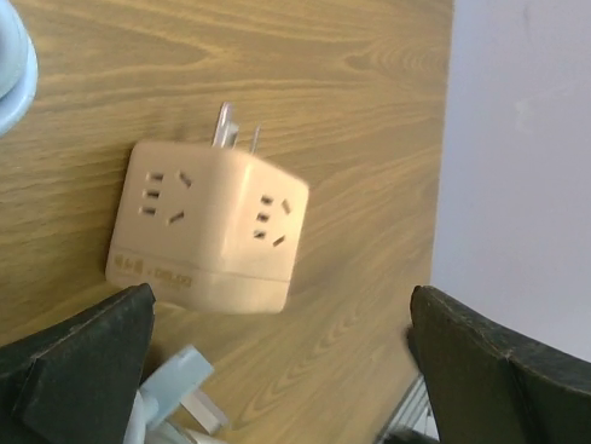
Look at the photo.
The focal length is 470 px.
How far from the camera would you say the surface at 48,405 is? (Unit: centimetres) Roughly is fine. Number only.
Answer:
9
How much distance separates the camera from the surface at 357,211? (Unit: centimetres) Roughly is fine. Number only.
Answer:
39
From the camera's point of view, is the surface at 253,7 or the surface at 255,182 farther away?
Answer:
surface at 253,7
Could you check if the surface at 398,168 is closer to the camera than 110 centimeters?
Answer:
yes
